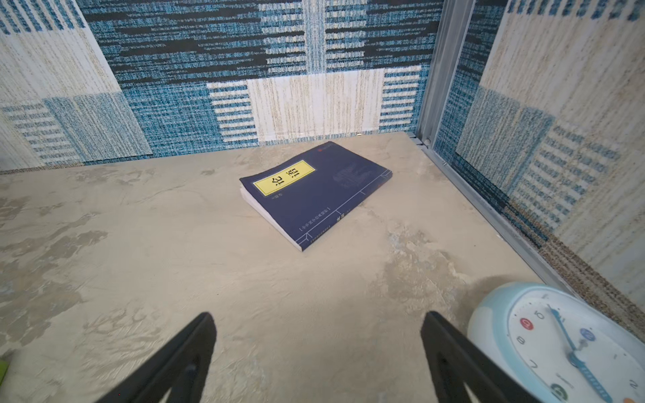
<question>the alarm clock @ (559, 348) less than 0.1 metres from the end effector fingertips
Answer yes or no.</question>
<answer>no</answer>
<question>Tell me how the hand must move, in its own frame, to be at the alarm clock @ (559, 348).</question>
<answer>0.164 metres to the right, 0.067 metres down, 0.035 metres forward</answer>
